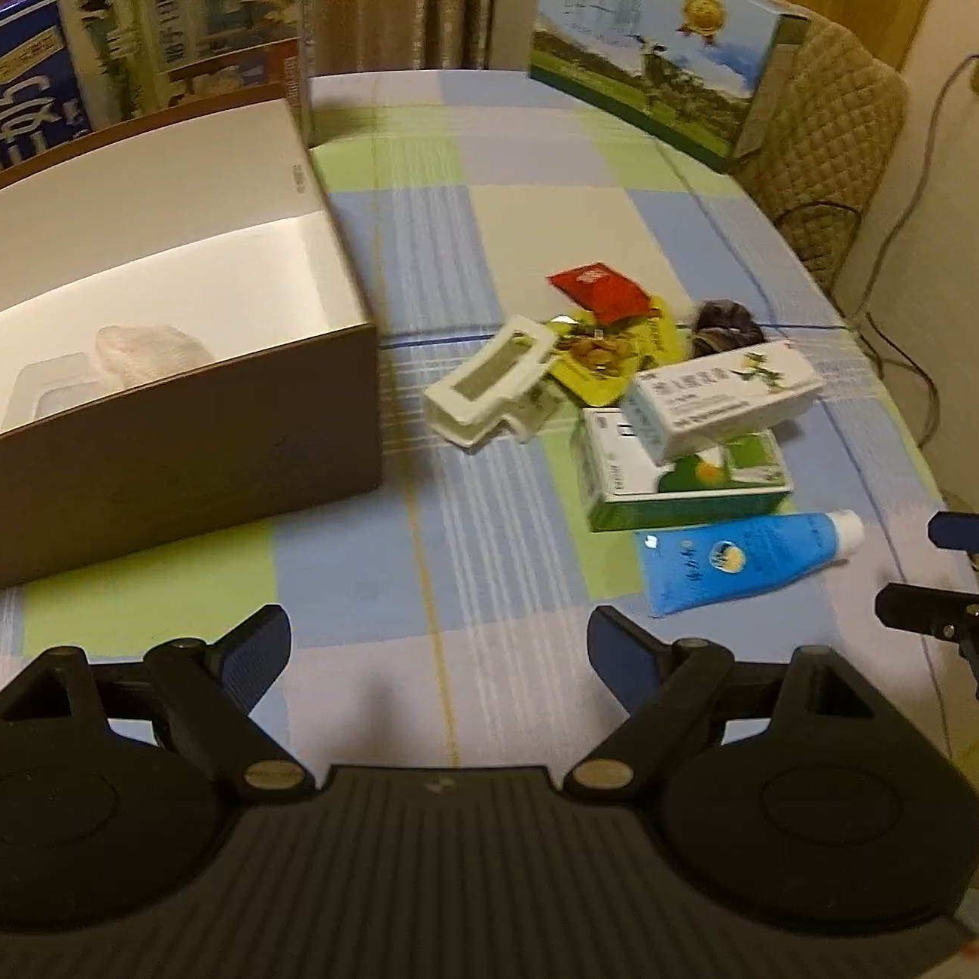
Q1. In terms of the image's left and right, which way does the dark scrunchie go to reach the white plastic clip-like case at pixel <492, 381>?
A1. left

Q2. With the gripper camera fixed, should the white cap at pixel <849, 534> be shifted right or left to centre it horizontally?
A2. left

Q3. Which horizontal direction in the frame leads the red sachet to the white cap at pixel <849, 534>?
A3. right

Q4. Using the white cap at pixel <849, 534> as the origin, is the white plastic clip-like case at pixel <492, 381> up or down along the image's vertical axis?
A4. up

Q5. Looking at the picture, is the white cap at pixel <849, 534> down or up from the red sachet? Just say which.
A5. down

